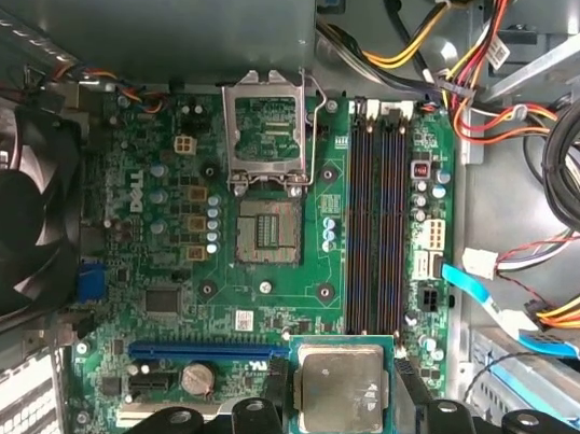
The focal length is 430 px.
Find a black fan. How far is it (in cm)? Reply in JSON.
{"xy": [22, 205], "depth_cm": 17.6}
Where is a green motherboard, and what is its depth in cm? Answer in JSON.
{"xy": [208, 265], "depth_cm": 27.0}
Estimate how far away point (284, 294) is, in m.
0.27
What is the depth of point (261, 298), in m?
0.27
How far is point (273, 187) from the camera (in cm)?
27.0
